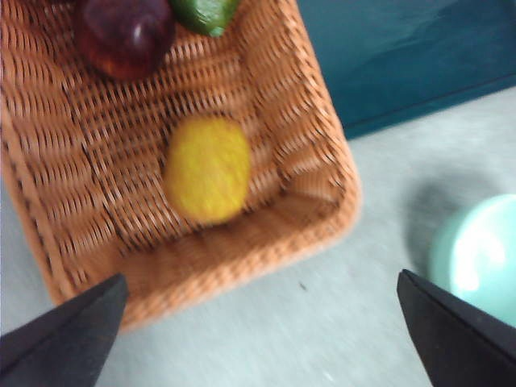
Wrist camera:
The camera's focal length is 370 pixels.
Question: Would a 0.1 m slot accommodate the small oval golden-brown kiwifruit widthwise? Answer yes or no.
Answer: yes

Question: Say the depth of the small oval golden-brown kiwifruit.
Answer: The camera is 0.231 m from the small oval golden-brown kiwifruit.

